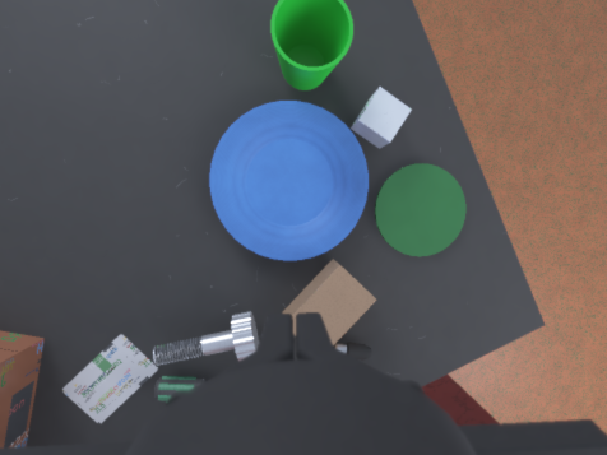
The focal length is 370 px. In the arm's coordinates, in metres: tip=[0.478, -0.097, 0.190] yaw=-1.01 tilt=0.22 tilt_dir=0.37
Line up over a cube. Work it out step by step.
Cube: at (380, 117)
Going straight down, the gripper lands at: (281, 247)
Gap right in the image ≈ 0.098 m
Gap up in the image ≈ 0.123 m
Image right, in the arm's axes = (cos(yaw), sin(yaw)) = (cos(-1.01), sin(-1.01)) = (0.532, -0.847)
Image up, in the arm's axes = (-sin(yaw), cos(yaw)) = (0.847, 0.532)
Move = gap right × image right + gap up × image up = 0.098 × (0.532, -0.847) + 0.123 × (0.847, 0.532) = (0.156, -0.018) m
Target = tip + move = (0.478, -0.097) + (0.156, -0.018) = (0.634, -0.115) m
Length of the move = √(0.156² + (-0.018)²) = 0.157 m
Lined up before moving (within 0.02 m)? 0.157 ≥ 0.02, so no
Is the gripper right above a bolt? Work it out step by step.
Bolt: at (213, 342)
Going straight down, the gripper lands at: (281, 247)
Gap right in the image ≈ -0.069 m
Gap up in the image ≈ -0.088 m
Image right, in the arm's axes = (cos(yaw), sin(yaw)) = (cos(-1.01), sin(-1.01)) = (0.532, -0.847)
Image up, in the arm's axes = (-sin(yaw), cos(yaw)) = (0.847, 0.532)
Move = gap right × image right + gap up × image up = -0.069 × (0.532, -0.847) + (-0.088) × (0.847, 0.532) = (-0.111, 0.012) m
Target = tip + move = (0.478, -0.097) + (-0.111, 0.012) = (0.367, -0.085) m
Length of the move = √((-0.111)² + 0.012²) = 0.112 m
Lined up (within 0.02 m)? 0.112 ≥ 0.02, so no
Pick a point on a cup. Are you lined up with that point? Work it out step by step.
Cup: at (310, 35)
Going straight down, the gripper lands at: (281, 247)
Gap right in the image ≈ 0.036 m
Gap up in the image ≈ 0.205 m
Image right, in the arm's axes = (cos(yaw), sin(yaw)) = (cos(-1.01), sin(-1.01)) = (0.532, -0.847)
Image up, in the arm's axes = (-sin(yaw), cos(yaw)) = (0.847, 0.532)
Move = gap right × image right + gap up × image up = 0.036 × (0.532, -0.847) + 0.205 × (0.847, 0.532) = (0.193, 0.079) m
Target = tip + move = (0.478, -0.097) + (0.193, 0.079) = (0.671, -0.018) m
Length of the move = √(0.193² + 0.079²) = 0.209 m
Lined up (within 0.02 m)? 0.209 ≥ 0.02, so no
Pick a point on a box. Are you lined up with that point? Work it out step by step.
Box: at (333, 300)
Going straight down, the gripper lands at: (281, 247)
Gap right in the image ≈ 0.047 m
Gap up in the image ≈ -0.049 m
Image right, in the arm's axes = (cos(yaw), sin(yaw)) = (cos(-1.01), sin(-1.01)) = (0.532, -0.847)
Image up, in the arm's axes = (-sin(yaw), cos(yaw)) = (0.847, 0.532)
Move = gap right × image right + gap up × image up = 0.047 × (0.532, -0.847) + (-0.049) × (0.847, 0.532) = (-0.016, -0.066) m
Target = tip + move = (0.478, -0.097) + (-0.016, -0.066) = (0.462, -0.163) m
Length of the move = √((-0.016)² + (-0.066)²) = 0.068 m
Lined up (within 0.02 m)? 0.068 ≥ 0.02, so no
